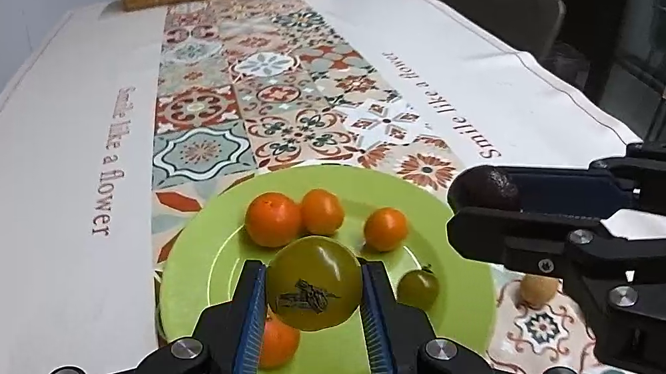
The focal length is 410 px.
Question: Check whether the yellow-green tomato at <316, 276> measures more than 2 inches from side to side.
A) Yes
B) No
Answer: B

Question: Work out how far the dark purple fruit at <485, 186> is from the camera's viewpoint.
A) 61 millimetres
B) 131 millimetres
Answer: B

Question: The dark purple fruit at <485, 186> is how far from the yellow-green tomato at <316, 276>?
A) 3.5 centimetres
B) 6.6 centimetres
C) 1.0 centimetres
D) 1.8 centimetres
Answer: B

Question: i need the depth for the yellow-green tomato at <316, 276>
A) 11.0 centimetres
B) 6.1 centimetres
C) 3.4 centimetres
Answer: A

